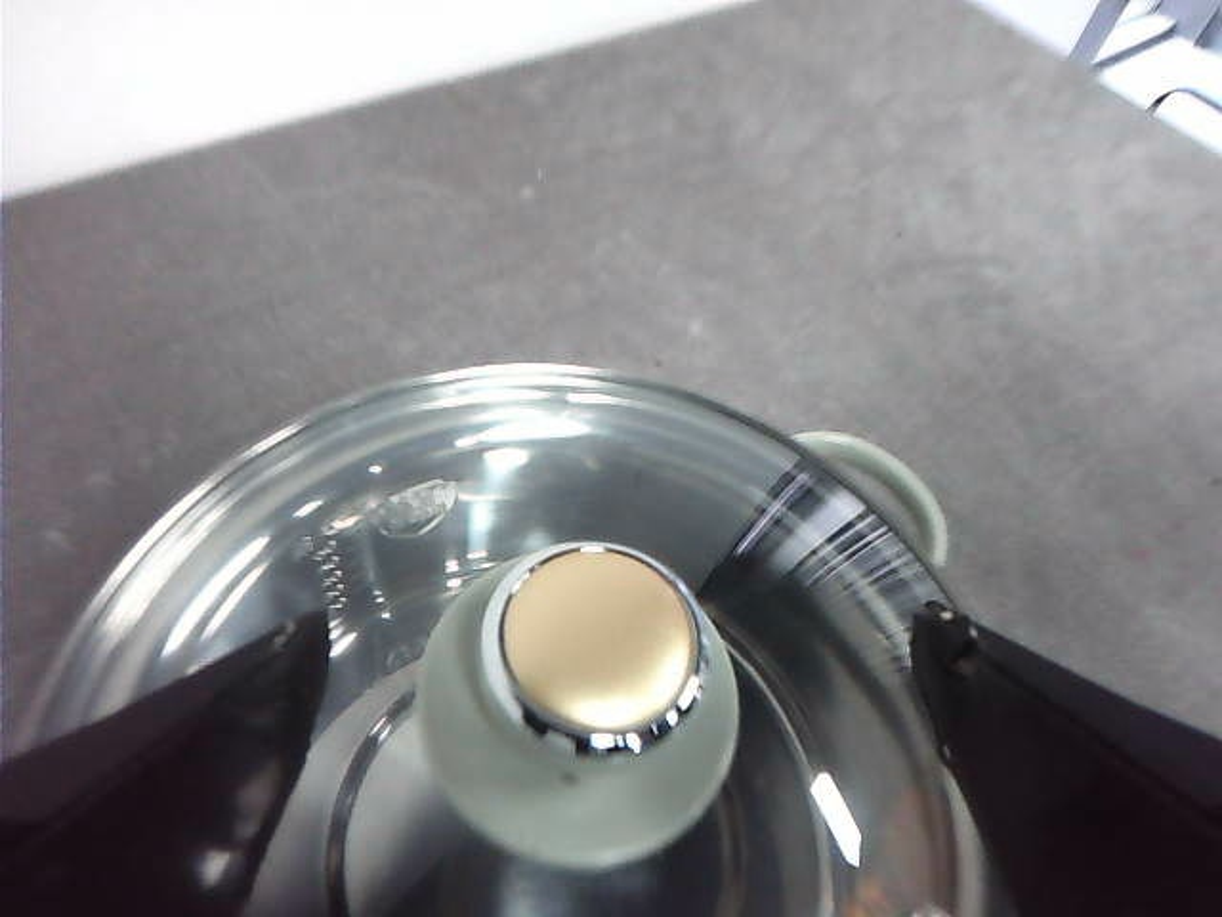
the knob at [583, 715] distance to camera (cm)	17
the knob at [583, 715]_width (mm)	68
